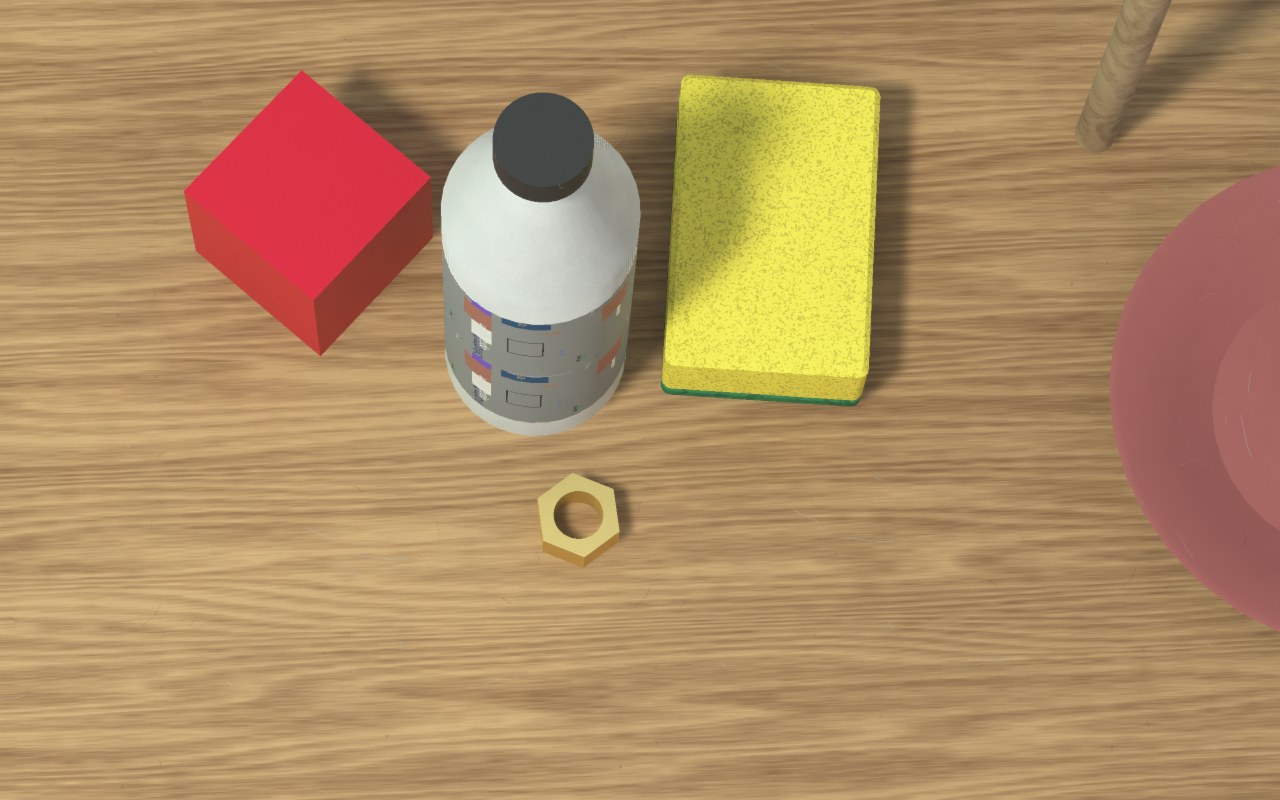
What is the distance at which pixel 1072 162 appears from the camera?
4.540 ft

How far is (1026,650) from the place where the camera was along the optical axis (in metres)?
1.33

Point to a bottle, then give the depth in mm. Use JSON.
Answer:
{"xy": [538, 268], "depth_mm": 1206}

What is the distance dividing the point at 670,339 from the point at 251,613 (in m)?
0.17

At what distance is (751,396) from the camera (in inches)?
53.06

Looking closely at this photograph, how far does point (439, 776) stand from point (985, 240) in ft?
0.87

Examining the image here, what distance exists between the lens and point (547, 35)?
1391 millimetres

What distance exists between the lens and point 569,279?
1.21m

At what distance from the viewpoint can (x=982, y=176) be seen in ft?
4.53

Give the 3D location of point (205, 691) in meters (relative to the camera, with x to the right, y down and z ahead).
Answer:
(-0.144, 0.097, 1.314)

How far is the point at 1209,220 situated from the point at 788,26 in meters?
0.16

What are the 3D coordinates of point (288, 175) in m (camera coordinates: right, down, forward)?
(-0.116, -0.074, 1.310)

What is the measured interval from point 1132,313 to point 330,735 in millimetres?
305

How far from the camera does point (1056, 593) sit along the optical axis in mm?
1336

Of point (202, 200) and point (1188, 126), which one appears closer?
point (202, 200)

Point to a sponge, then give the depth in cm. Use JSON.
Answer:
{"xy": [771, 241], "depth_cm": 133.4}

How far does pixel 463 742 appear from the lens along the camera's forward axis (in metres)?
1.31
